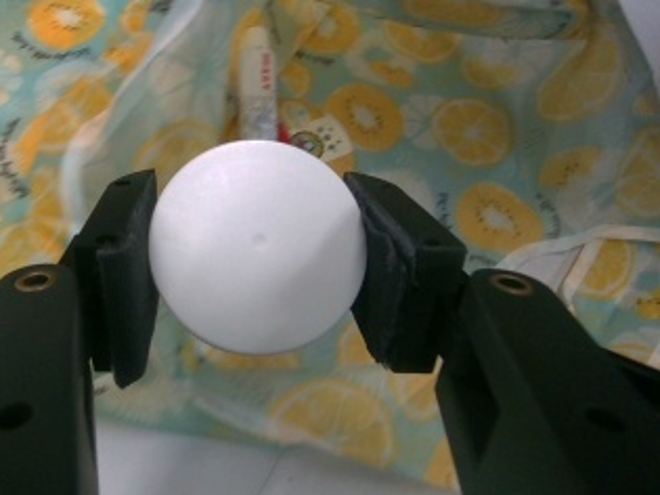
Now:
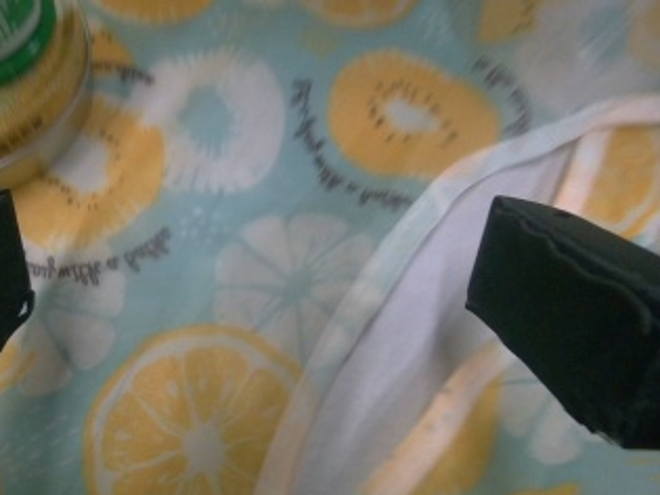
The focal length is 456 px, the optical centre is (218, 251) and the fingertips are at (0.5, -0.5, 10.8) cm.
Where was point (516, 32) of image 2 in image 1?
[558, 184]
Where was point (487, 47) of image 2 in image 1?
[542, 188]
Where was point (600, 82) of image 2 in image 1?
[599, 217]
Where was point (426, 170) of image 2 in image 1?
[503, 249]
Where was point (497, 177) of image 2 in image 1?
[541, 258]
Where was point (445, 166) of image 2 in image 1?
[513, 249]
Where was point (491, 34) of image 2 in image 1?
[545, 182]
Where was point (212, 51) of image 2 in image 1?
[398, 170]
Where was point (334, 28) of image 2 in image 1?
[461, 166]
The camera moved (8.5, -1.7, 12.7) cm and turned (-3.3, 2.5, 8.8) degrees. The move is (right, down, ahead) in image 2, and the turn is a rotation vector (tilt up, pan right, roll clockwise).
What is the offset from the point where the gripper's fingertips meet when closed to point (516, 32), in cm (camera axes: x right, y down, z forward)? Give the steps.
Match in image 1: (558, 184)
Lens distortion: small
With the camera's turn undone = (558, 184) rotated by (3.3, -2.5, -8.8) degrees = (516, 110)
Disparity in y = 110 − 32 = 78 px
Pixels from centre = 110 − 251 = -141 px
Depth = (focal length × move down − pixels from centre × move ahead) ÷ disparity = (456 × (-1.7) − (-141) × 12.7) ÷ 78 = (-775.2 − (-1790.7)) ÷ 78 = 1015.5 ÷ 78 = 13.0 cm
Right of the camera ≈ 8.6 cm
Down from the camera ≈ -6.4 cm
From the fingertips = (right, down, depth) − fingertips = (8.6, -6.4, 13.0) − (0.5, -0.5, 10.8) = (8.1, -5.9, 2.2) cm
If I closed now, would that point be between the fingertips? no
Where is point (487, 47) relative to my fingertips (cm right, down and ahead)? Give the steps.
Match in image 1: (542, 188)
Lens distortion: small
With the camera's turn undone = (542, 188) rotated by (3.3, -2.5, -8.8) degrees = (502, 117)
Disparity in y = 117 − 47 = 70 px
Pixels from centre = 117 − 251 = -134 px
Depth = (focal length × move down − pixels from centre × move ahead) ÷ disparity = (456 × (-1.7) − (-134) × 12.7) ÷ 70 = (-775.2 − (-1701.8)) ÷ 70 = 926.6 ÷ 70 = 13.2 cm
Right of the camera = (x − centre x) × depth ÷ focal length = (487 − 218) × 13.2 ÷ 456 = 7.8 cm
Down from the camera = (y − centre y) × depth ÷ focal length = (47 − 251) × 13.2 ÷ 456 = -5.9 cm
From the fingertips = (right, down, depth) − fingertips = (7.8, -5.9, 13.2) − (0.5, -0.5, 10.8) = (7.3, -5.4, 2.4) cm
If I closed now, would that point be between the fingertips? no
